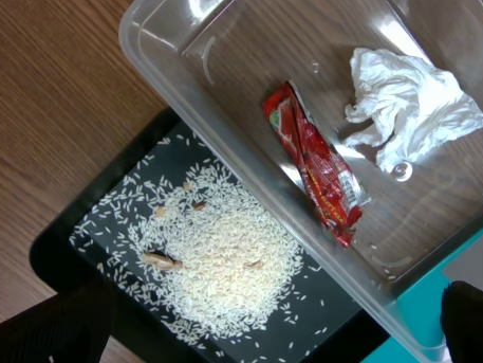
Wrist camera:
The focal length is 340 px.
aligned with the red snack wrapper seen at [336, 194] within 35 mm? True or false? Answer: false
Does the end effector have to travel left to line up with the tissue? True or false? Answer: false
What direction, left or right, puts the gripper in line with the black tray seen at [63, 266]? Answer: left
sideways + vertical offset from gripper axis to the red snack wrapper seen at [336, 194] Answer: 46 mm to the right, 68 mm down
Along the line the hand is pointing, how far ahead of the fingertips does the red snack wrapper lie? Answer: 177 mm
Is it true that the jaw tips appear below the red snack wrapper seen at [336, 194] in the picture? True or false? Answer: true
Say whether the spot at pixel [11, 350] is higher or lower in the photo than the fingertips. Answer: lower
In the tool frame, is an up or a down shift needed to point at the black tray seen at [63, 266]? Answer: down
